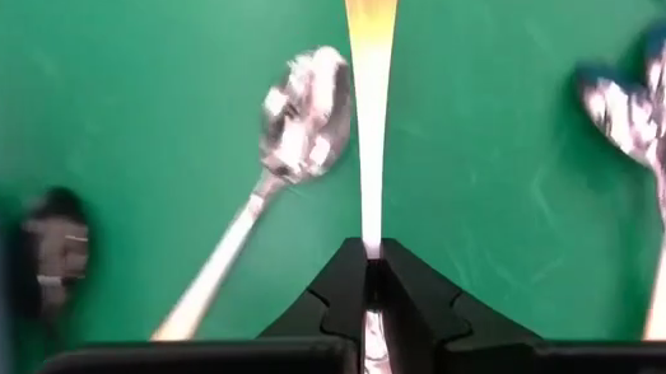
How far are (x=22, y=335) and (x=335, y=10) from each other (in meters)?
0.184

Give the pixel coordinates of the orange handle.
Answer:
(368, 225)

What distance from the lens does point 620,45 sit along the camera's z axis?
0.173m

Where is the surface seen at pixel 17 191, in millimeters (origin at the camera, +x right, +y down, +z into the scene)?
(-133, 2, 172)

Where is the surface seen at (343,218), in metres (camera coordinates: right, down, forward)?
(0.004, 0.012, 0.163)

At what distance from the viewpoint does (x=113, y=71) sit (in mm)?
183

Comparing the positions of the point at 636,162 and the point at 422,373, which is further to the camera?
the point at 636,162

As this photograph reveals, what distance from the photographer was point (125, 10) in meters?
0.190

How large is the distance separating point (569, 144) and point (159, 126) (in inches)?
6.71

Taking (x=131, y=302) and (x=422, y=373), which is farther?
(x=131, y=302)

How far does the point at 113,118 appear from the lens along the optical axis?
179mm

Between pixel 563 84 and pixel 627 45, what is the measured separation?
34 millimetres

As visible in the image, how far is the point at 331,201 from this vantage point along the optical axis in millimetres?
165

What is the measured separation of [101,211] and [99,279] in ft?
0.089

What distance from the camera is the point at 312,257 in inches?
6.31

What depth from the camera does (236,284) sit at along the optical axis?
16.0 cm

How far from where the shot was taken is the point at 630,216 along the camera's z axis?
15.7cm

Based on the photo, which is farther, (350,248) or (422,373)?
(350,248)
